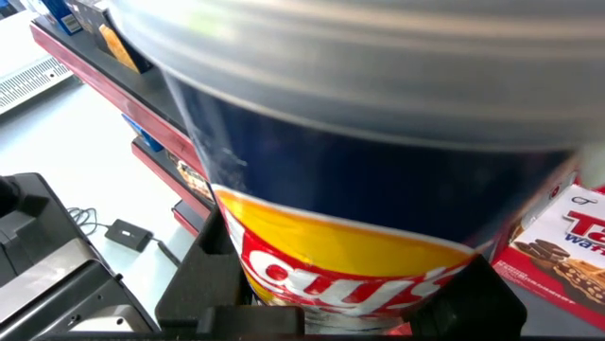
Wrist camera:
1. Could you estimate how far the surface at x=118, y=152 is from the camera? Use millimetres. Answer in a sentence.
Looking through the camera, the surface at x=118, y=152 is about 1762 mm away.
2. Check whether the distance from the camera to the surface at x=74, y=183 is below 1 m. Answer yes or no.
no
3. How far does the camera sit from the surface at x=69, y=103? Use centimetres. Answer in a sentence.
The distance between the lens and the surface at x=69, y=103 is 213.1 cm.
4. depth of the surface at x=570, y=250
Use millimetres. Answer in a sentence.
From the lens, the surface at x=570, y=250 is about 201 mm away.
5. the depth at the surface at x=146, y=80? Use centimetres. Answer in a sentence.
The surface at x=146, y=80 appears at a camera distance of 53.9 cm.
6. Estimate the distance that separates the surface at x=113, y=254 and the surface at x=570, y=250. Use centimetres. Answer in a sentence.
A string stretched from the surface at x=113, y=254 to the surface at x=570, y=250 would measure 163.0 cm.
